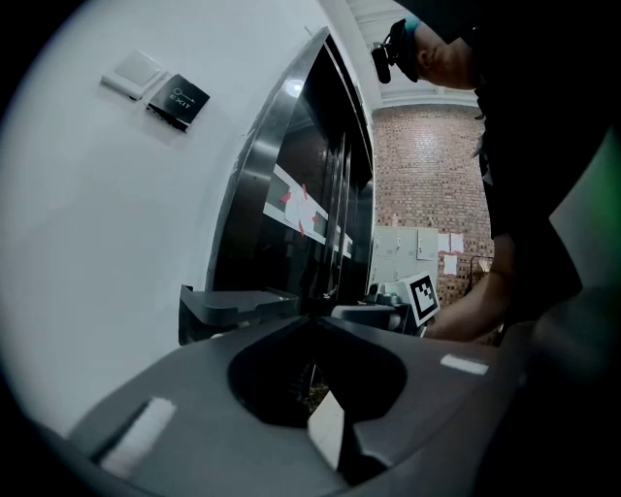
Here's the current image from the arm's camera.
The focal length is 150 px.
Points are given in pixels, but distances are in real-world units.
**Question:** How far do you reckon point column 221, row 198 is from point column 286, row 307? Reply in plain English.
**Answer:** Roughly 8.5 in in a straight line.

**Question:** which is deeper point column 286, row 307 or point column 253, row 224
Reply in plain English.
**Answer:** point column 253, row 224

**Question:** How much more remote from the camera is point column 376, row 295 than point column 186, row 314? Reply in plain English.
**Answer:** 2.6 in.

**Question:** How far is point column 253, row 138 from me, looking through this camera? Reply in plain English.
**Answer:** 9.4 in.

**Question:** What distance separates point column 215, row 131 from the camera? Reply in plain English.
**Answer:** Its depth is about 8.1 in.

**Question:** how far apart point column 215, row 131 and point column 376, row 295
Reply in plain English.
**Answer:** approx 16.2 in

